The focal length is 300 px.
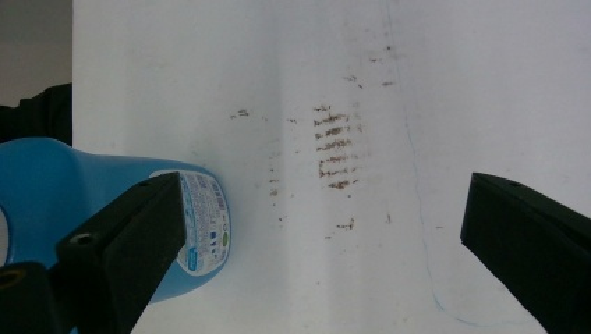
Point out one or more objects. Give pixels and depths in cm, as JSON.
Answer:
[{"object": "bottle", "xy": [81, 189], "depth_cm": 12.5}]

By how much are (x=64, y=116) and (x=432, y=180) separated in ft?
1.52

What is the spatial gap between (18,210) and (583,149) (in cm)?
35.0

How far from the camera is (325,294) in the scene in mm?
241

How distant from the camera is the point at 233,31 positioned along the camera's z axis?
272 millimetres

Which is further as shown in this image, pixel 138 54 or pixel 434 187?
pixel 138 54

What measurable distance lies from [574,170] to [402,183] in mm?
131

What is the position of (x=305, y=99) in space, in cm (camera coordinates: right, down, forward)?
(0.9, -5.7, 25.9)

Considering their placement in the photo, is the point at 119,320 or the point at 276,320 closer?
the point at 119,320

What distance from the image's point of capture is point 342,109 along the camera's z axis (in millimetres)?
255

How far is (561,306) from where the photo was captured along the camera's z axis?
6.5cm

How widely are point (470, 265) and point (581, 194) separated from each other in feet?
0.33

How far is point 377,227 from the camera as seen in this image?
24.3 cm

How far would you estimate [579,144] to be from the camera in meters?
0.23

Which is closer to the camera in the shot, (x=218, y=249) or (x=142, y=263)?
(x=142, y=263)

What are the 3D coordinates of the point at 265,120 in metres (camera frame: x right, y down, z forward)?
(-0.025, -0.040, 0.261)

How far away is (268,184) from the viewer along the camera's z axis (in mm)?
255

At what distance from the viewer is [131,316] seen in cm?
6.7
